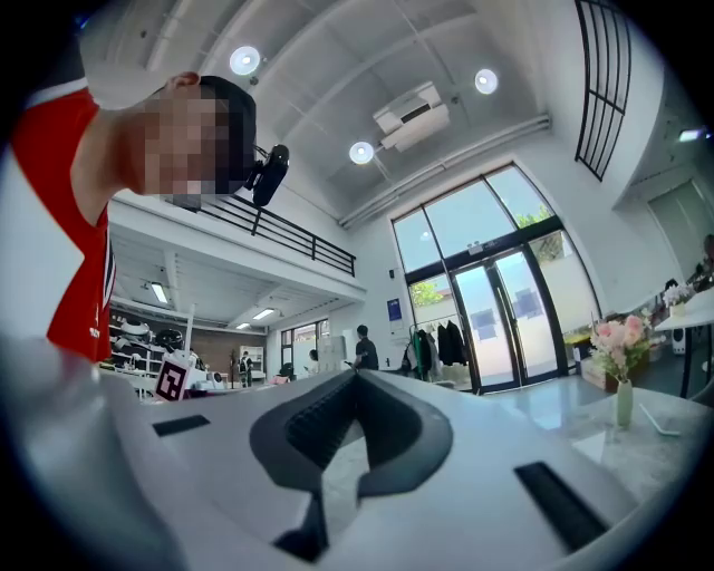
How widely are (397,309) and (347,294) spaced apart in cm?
115.3

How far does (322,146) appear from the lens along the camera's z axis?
3669 mm

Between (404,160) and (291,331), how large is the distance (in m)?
7.059

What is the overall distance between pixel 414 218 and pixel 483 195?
1.831 meters

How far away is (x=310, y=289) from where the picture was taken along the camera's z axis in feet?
10.610

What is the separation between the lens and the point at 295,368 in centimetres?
559.9

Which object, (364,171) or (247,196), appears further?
(364,171)

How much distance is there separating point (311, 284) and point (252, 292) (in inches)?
65.82

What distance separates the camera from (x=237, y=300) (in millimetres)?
3852

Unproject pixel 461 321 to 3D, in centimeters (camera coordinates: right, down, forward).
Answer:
(193.2, 68.5, 290.0)

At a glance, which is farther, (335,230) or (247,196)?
(335,230)

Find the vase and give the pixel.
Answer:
(624,406)

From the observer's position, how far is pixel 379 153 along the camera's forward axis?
3901 mm

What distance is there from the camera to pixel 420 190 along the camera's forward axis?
388.0cm

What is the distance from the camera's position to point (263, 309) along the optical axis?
418.7 cm

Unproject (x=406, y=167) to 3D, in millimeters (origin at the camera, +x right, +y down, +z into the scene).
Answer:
(1334, -3397, 4162)

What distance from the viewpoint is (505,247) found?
2.659m
